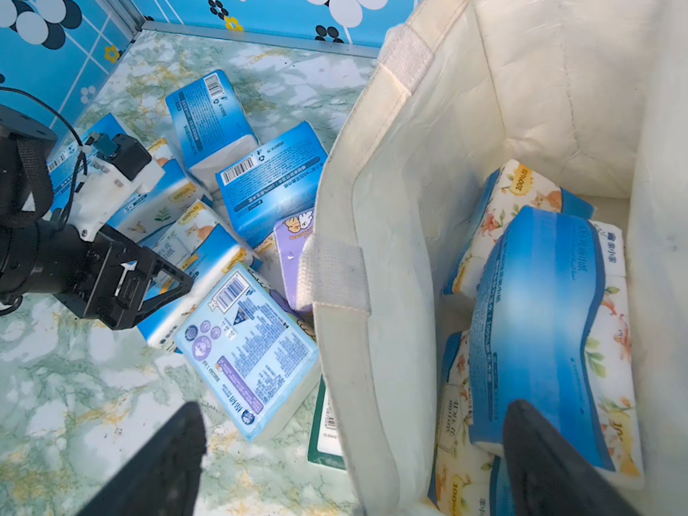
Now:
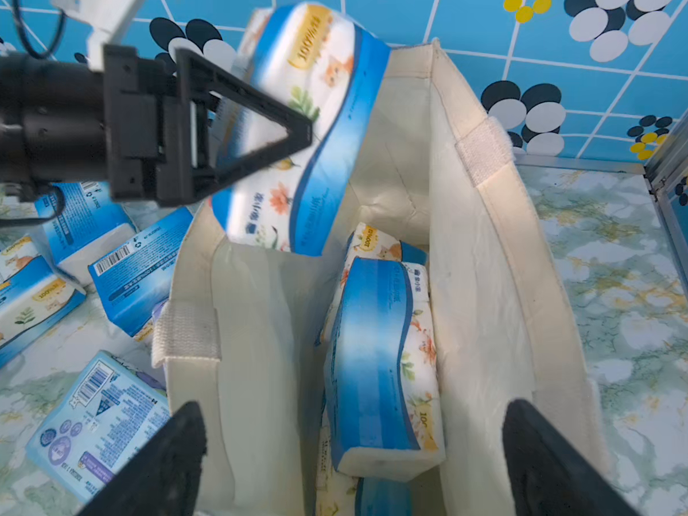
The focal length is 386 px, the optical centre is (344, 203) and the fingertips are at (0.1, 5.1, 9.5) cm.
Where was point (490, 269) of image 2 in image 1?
out of view
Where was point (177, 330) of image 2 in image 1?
[323, 270]
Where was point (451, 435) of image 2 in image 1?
[655, 459]
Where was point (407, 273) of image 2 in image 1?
[598, 236]
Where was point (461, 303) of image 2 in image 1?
out of view
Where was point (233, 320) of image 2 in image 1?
[379, 264]
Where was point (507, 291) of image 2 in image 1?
out of view
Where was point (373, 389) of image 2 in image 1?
[550, 379]
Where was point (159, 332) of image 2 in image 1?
[304, 269]
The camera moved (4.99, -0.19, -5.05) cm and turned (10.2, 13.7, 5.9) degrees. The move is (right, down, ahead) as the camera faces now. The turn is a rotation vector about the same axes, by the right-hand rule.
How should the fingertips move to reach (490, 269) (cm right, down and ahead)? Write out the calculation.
Match in image 1: out of view, so can't triangulate
Estimated depth: about 24.6 cm
Right of the camera: about 9.3 cm
Down from the camera: about 3.9 cm
From the fingertips = (right, down, depth) - fingertips = (9.3, 3.9, 24.6) - (0.1, 5.1, 9.5) = (9.2, -1.2, 15.1) cm
If I closed now, would that point be between the fingertips? no
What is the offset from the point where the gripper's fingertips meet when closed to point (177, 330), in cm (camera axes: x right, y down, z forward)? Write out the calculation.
Match in image 1: (323, 270)
Lens distortion: small
Without the rotation = (323, 270) rotated by (-10.2, -13.7, -5.9) degrees = (235, 356)
Parallax in x = 235 - 177 = 58 px
Pixels from centre = 235 - 344 = -109 px
Depth = (focal length * move right - pixels from centre * move ahead) / parallax = (386 * 4.99 - (-109) * (-5.05)) / 58 = (1926.14 - 550.45) / 58 = 1375.69 / 58 = 23.7 cm
Right of the camera: about -10.4 cm
Down from the camera: about 7.3 cm
From the fingertips = (right, down, depth) - fingertips = (-10.4, 7.3, 23.7) - (0.1, 5.1, 9.5) = (-10.5, 2.2, 14.2) cm
If I closed now, would that point be between the fingertips? no
